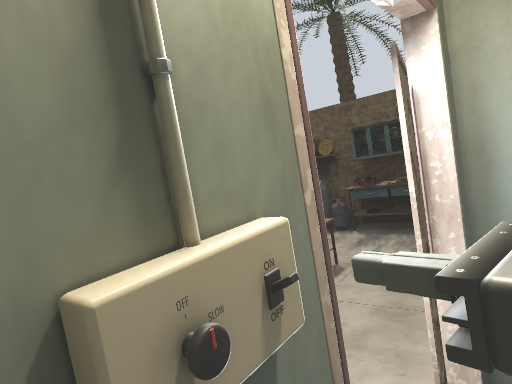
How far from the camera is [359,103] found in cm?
622.7

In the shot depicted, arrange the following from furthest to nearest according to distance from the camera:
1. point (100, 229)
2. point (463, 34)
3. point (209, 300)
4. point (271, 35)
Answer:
point (463, 34), point (271, 35), point (209, 300), point (100, 229)

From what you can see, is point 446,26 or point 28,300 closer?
point 28,300

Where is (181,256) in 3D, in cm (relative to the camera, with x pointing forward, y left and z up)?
(26.2, 5.6, -4.9)

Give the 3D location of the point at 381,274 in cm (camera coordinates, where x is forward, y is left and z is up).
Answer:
(25.1, -9.1, -6.0)

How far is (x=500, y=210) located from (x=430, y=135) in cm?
49.7

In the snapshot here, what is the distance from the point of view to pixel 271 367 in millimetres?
382

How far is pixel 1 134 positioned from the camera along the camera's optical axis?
0.202 meters

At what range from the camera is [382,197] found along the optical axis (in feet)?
20.554

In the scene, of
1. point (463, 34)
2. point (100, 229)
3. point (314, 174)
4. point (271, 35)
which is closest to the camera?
point (100, 229)

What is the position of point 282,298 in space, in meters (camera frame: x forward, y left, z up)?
(0.333, -0.026, -0.103)

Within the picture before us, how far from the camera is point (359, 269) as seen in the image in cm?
26.4

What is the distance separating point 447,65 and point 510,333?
1.718 metres

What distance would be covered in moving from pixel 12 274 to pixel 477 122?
186.0 cm

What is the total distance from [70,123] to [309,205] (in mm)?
318

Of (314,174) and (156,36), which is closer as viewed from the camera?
(156,36)

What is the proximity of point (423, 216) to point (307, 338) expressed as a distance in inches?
84.87

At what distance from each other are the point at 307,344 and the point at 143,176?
1.019 feet

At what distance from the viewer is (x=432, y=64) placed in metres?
1.487

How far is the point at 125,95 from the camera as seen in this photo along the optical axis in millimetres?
268

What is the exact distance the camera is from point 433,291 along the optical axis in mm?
220

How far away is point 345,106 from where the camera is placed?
20.968 ft
